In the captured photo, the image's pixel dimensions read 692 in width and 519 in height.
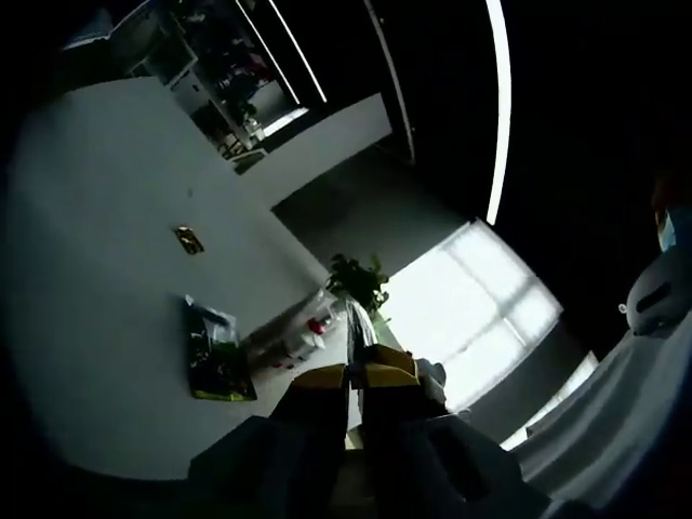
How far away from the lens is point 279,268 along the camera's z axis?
2.648ft

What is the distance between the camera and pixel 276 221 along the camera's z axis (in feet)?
4.050

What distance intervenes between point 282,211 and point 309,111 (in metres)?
1.726

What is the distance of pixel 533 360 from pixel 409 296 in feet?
5.612

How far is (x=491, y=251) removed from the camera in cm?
249.6

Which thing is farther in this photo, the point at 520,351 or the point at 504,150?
the point at 520,351

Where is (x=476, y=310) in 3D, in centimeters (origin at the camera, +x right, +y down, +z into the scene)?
(141.3, 58.9, 225.2)

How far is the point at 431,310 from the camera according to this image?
2.449 m

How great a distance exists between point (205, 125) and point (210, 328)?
3.510 m

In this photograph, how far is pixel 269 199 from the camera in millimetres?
2972

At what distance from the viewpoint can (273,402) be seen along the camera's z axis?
31.0 centimetres

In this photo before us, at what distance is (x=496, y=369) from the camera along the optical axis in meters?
1.851

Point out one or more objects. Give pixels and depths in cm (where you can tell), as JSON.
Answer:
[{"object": "bright window", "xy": [476, 308]}, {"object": "potted plant", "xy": [362, 283], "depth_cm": 114.2}]

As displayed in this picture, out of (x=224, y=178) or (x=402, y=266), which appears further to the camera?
(x=402, y=266)

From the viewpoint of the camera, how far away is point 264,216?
3.412 ft

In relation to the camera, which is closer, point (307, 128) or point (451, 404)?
point (451, 404)

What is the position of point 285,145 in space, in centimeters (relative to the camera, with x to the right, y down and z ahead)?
(-81.0, -141.3, 253.3)

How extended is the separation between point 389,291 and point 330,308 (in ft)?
7.939
